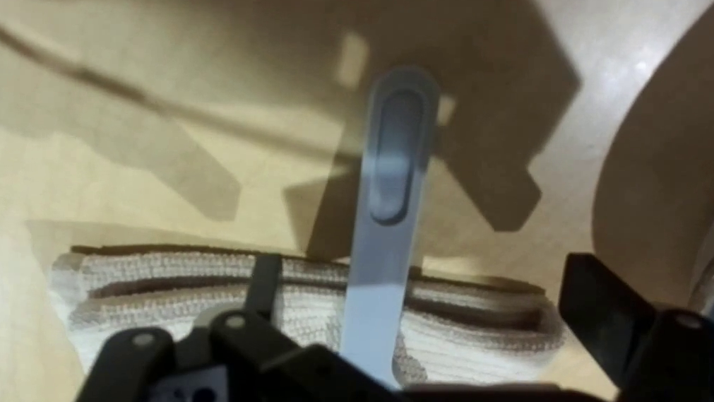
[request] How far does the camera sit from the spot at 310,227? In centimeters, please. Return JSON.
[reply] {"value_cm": 18.0}
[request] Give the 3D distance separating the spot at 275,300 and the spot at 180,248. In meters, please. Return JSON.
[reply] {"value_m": 0.072}
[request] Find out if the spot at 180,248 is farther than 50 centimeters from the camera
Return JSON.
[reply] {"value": false}
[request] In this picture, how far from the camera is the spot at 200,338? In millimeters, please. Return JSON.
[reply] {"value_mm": 113}
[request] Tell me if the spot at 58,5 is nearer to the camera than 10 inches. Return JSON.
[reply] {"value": true}
